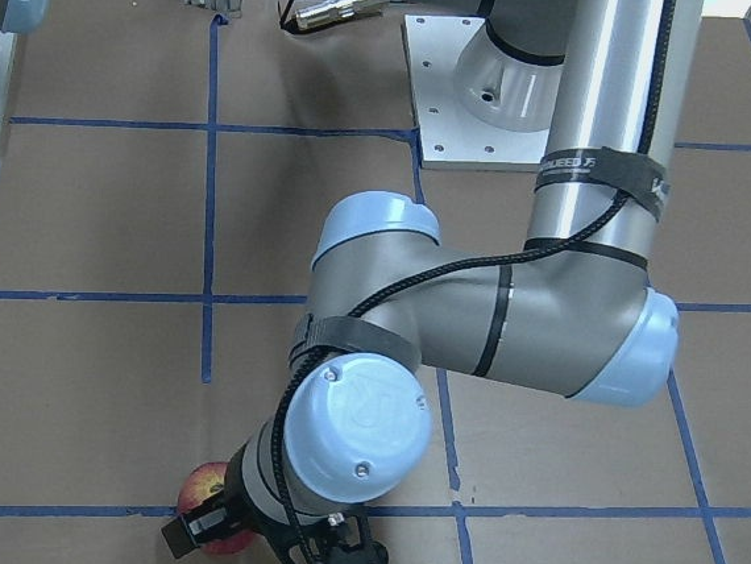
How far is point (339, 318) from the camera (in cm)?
53.7
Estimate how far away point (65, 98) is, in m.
1.108
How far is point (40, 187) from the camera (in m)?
1.037
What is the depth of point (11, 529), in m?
0.836
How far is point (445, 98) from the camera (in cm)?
112.1
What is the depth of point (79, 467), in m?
0.869
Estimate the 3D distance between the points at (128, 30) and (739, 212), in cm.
77.3
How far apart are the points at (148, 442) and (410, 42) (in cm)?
63.2
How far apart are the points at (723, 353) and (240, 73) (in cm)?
65.2
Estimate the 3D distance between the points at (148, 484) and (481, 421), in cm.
33.3
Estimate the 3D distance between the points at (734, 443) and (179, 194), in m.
0.639
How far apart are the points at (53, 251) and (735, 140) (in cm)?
82.9
